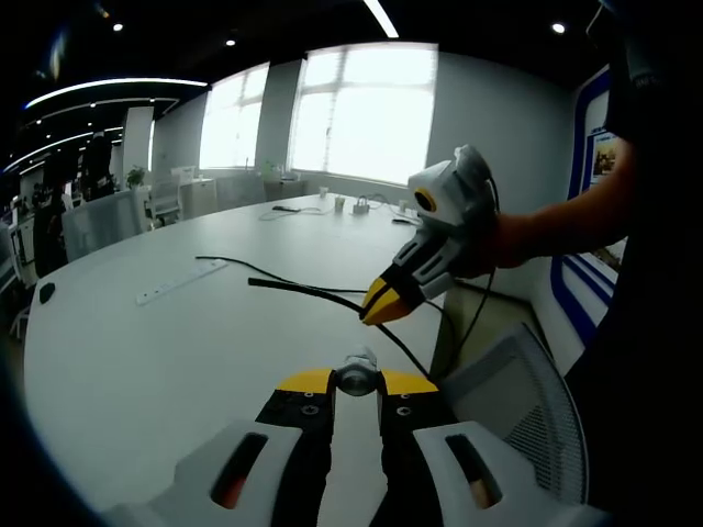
What depth would a depth sensor at the camera report for the spot at pixel (234,180)?
Depth: 1.75 m.
Quick sanity check: the spot at pixel (464,211) more than 0.1 m out from the camera?
Yes
From where this photo was taken, how far away is the spot at pixel (271,326)?
Depth: 0.41 m.
please estimate depth for the spot at pixel (482,290)
Somewhere near 2.36 m.
